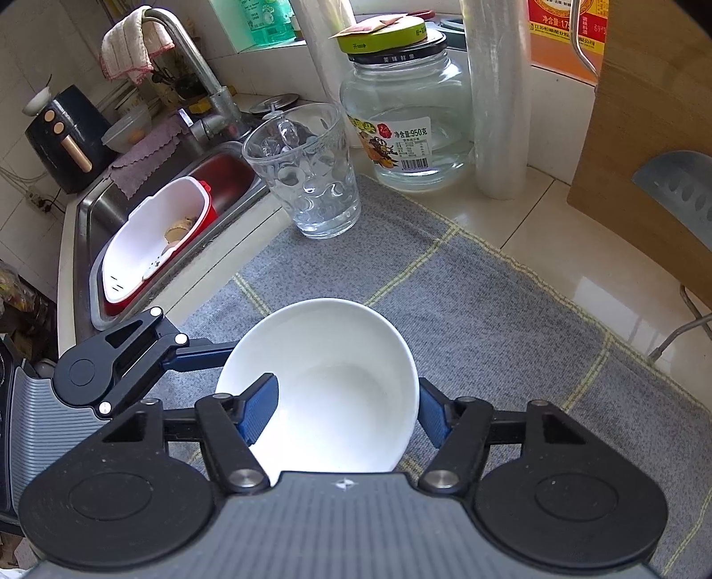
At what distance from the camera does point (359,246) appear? 10.7 inches
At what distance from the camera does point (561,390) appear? 6.6 inches
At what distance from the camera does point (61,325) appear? 14.9 inches
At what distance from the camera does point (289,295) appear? 10.4 inches
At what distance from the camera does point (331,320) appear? 6.5 inches
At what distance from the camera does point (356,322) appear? 6.3 inches
